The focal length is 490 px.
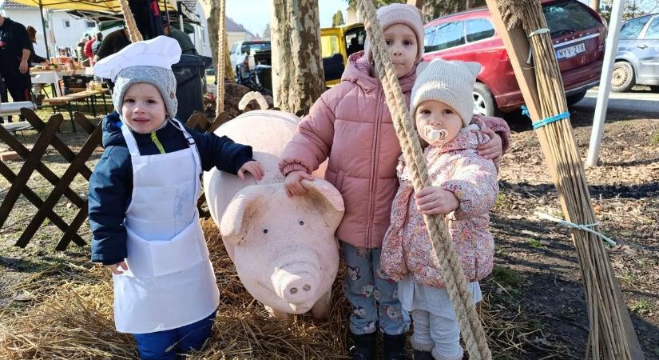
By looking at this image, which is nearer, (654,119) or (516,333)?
(516,333)

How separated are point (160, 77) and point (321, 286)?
45.5 inches

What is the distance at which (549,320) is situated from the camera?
290 cm

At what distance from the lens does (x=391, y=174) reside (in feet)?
7.40

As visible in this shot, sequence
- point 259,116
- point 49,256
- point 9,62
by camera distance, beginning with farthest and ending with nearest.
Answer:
point 9,62 → point 49,256 → point 259,116

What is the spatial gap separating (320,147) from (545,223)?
8.87ft

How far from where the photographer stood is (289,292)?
6.56 ft

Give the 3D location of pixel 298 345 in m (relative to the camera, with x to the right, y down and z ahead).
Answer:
(-0.16, 0.85, 2.51)

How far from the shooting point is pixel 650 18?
10594 millimetres

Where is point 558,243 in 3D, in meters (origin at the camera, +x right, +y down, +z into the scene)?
(1.81, 0.50, 3.85)

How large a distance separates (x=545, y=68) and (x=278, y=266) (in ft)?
5.34

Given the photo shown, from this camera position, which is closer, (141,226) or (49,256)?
(141,226)

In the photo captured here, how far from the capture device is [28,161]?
13.2 ft

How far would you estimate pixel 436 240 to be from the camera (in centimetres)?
156

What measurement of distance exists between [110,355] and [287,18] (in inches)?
131

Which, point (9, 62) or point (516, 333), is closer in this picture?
point (516, 333)

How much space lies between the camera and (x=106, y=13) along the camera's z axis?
47.1 feet

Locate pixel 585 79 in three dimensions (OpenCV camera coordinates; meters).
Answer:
(3.91, -1.53, 7.46)

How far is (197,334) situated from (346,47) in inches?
412

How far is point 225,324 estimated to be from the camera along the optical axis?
2590mm

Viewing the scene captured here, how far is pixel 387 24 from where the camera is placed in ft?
7.20

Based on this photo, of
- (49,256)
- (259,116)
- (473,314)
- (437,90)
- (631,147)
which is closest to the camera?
(473,314)

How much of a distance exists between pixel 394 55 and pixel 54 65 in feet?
40.4
